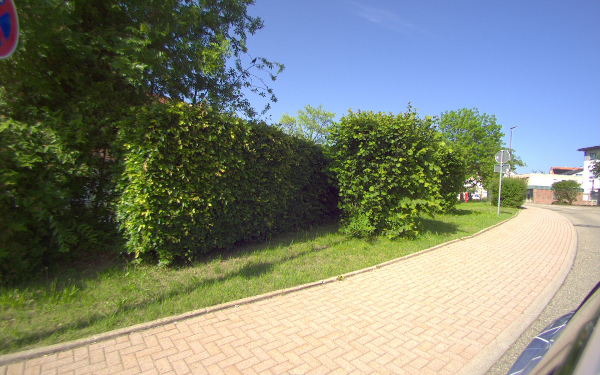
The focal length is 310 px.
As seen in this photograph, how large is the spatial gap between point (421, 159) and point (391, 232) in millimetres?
1851

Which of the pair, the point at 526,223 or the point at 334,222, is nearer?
the point at 334,222

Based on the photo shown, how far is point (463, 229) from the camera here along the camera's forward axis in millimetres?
9132

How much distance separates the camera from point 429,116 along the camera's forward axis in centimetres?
784

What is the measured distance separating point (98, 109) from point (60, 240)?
6.61ft

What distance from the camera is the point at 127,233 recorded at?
4524 millimetres

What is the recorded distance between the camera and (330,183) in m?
8.91

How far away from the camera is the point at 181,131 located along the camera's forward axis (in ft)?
14.9

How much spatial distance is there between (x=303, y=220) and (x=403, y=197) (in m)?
2.55

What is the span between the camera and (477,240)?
7874 millimetres

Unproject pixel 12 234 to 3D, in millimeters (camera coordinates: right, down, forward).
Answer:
(-3493, 598, 3820)

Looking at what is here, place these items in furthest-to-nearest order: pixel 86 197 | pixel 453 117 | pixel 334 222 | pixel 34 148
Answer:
pixel 453 117 → pixel 334 222 → pixel 86 197 → pixel 34 148

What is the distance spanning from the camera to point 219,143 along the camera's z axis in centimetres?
496

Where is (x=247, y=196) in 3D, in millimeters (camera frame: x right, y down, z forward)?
(-879, 221, 5590)

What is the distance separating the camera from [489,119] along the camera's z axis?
1380 inches

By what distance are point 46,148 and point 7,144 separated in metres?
0.39

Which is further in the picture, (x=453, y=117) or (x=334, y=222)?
(x=453, y=117)

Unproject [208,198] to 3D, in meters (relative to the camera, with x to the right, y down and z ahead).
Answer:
(-1.37, 0.23, 4.87)

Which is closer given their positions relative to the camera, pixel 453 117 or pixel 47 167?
pixel 47 167

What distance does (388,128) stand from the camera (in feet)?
22.4

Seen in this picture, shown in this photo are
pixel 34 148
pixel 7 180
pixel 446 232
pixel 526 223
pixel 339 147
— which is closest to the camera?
pixel 7 180

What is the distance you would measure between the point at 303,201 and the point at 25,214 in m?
5.74

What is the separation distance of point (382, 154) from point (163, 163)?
478cm
